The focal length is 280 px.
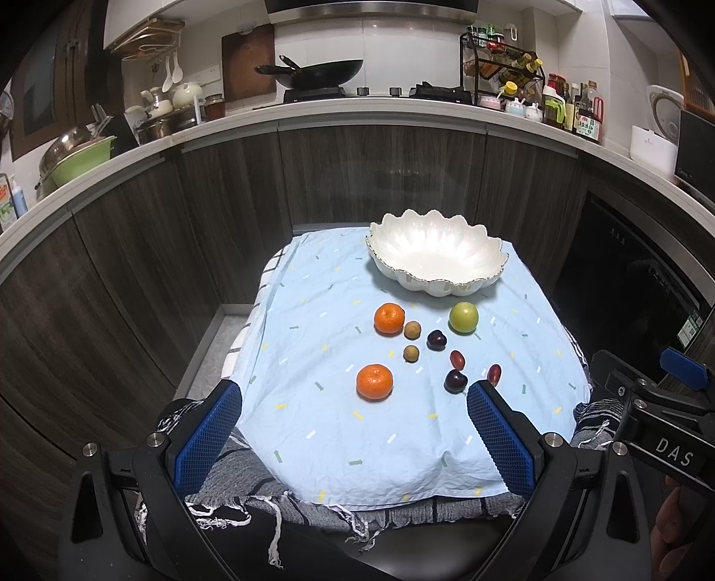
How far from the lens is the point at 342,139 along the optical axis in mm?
659

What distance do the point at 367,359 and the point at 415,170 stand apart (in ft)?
1.91

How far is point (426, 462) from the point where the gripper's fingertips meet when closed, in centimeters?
20.9

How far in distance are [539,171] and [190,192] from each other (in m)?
1.14

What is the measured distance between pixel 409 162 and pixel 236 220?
0.58 meters

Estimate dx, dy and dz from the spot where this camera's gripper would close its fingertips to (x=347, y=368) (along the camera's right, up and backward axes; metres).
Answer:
(-0.009, -0.055, -0.243)

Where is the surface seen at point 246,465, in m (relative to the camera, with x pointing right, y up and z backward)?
(-0.110, -0.164, -0.231)

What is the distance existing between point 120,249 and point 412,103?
84.4 cm

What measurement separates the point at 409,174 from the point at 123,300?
865 millimetres

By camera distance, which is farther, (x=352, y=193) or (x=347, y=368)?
(x=352, y=193)

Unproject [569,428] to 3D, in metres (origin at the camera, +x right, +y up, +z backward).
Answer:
(0.298, -0.171, -0.263)

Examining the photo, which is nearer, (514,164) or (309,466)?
(309,466)

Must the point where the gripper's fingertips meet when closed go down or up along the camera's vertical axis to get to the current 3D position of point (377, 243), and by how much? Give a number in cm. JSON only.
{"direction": "up", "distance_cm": 15.9}

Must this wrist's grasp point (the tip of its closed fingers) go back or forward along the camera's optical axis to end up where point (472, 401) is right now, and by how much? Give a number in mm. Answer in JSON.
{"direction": "back", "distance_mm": 26}

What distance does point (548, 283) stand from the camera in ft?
2.92

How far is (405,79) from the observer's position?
913 millimetres

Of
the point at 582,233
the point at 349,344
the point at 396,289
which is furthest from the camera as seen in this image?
the point at 582,233

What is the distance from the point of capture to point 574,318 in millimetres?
760

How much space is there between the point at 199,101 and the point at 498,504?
1.56 meters

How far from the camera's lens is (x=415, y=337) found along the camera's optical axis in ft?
1.36

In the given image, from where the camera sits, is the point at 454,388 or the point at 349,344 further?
the point at 349,344

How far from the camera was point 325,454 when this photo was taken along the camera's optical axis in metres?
0.28

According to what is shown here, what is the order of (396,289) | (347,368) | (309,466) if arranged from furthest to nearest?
1. (396,289)
2. (347,368)
3. (309,466)

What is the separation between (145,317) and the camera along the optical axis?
62.8cm

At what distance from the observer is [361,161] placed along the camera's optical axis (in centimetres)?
69.9

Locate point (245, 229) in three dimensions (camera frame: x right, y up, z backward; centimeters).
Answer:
(-36.5, 25.2, -85.4)

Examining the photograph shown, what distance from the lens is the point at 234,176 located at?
0.73 m
